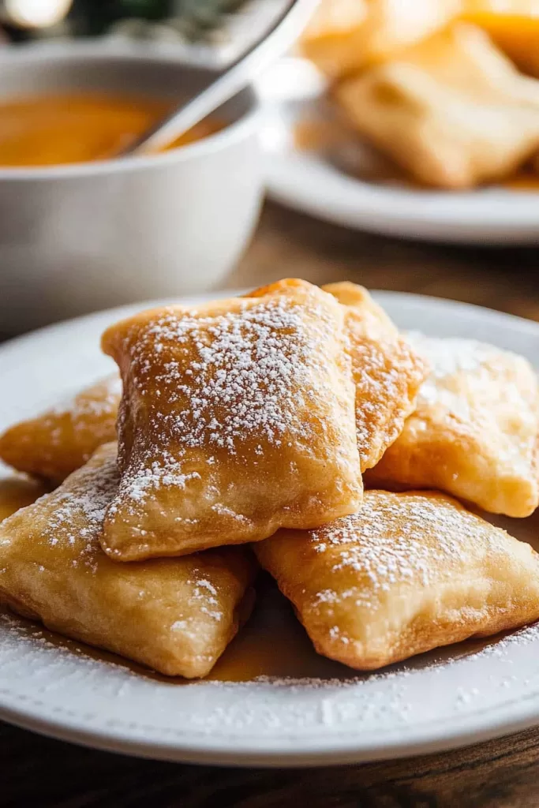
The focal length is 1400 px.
How wide do my fingers need to spread to hold the fried pastry at pixel 233,424? Reply in plain English.

I'd put it at 8.5 centimeters.

Depth to the fried pastry at pixel 233,424, please. Reply in plain English.

I'd estimate 39.2 centimeters.

